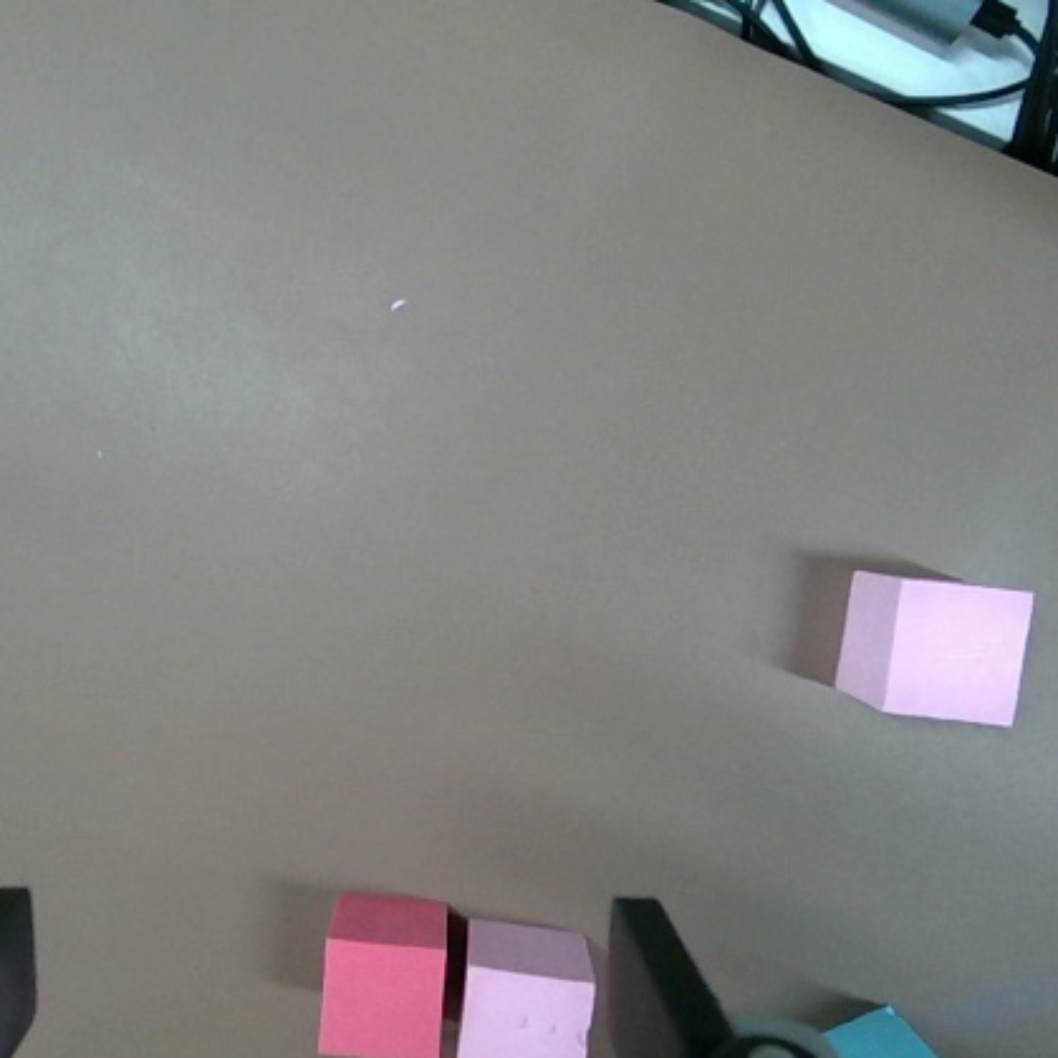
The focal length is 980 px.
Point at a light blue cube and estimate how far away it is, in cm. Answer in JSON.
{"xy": [877, 1046], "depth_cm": 49.4}
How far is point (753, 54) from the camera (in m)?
0.496
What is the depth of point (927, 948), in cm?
51.6
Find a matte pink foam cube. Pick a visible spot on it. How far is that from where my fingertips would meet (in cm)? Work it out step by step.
Where the fingertips would meet: pixel (322, 948), depth ≈ 16.4 cm
Matte pink foam cube: pixel (935, 650), depth ≈ 44.8 cm
Ahead = object depth - fingertip depth = 44.8 - 16.4 = 28.4 cm
Right of the fingertips ≈ 26.4 cm
Down from the fingertips ≈ -2.9 cm
Straight-line distance = √(ahead² + right² + down²) = √(28.4² + 26.4² + (-2.9)²) = 38.9 cm
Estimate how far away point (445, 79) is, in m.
0.510
